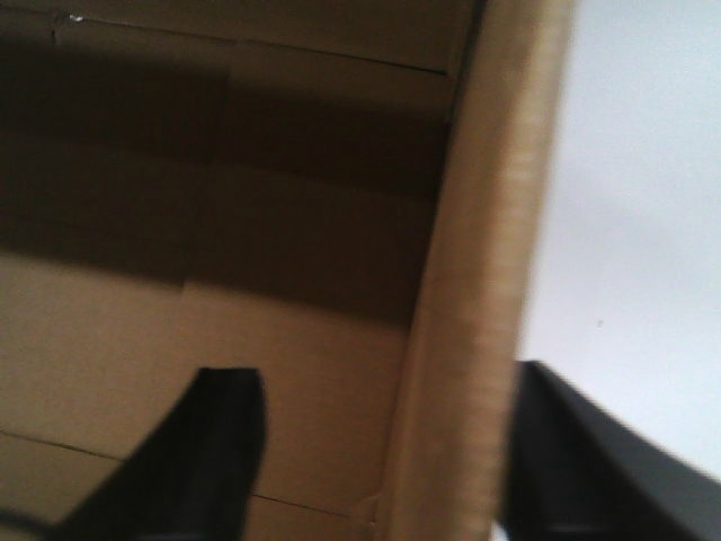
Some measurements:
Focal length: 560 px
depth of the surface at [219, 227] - 32.9 centimeters
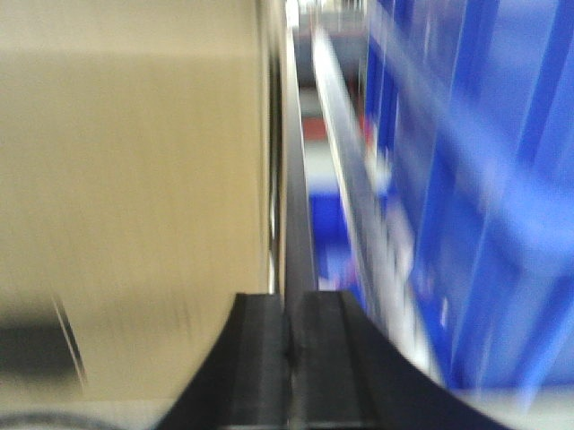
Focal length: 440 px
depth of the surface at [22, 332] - 22.2 centimeters
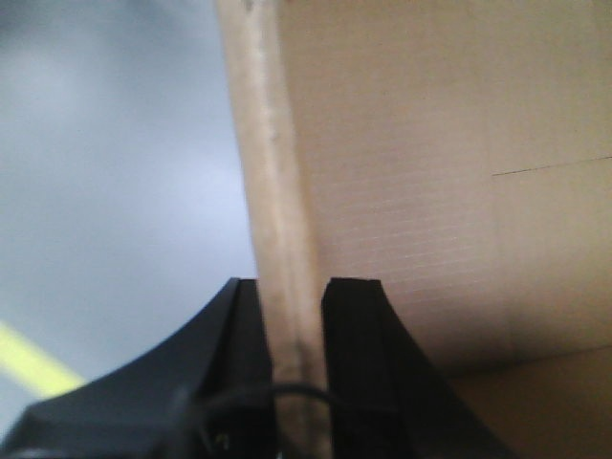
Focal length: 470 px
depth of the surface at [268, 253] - 8.0 centimeters
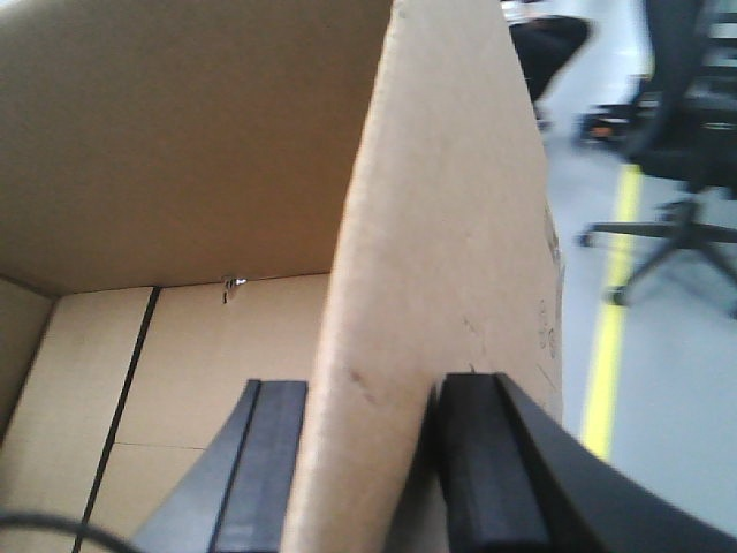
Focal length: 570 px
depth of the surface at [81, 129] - 25.7 centimeters
